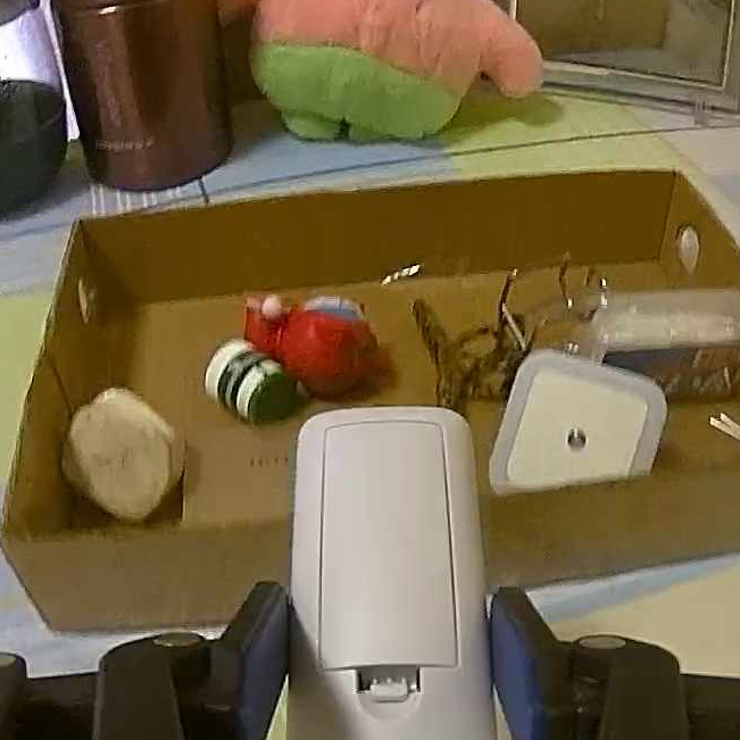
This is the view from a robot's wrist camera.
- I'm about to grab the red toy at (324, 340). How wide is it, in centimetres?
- 6.2 cm
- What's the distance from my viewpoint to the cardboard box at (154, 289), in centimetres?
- 45.4 cm
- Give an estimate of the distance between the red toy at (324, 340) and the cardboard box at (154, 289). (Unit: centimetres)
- 12.9 cm
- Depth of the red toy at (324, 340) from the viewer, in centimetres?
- 38.0 cm
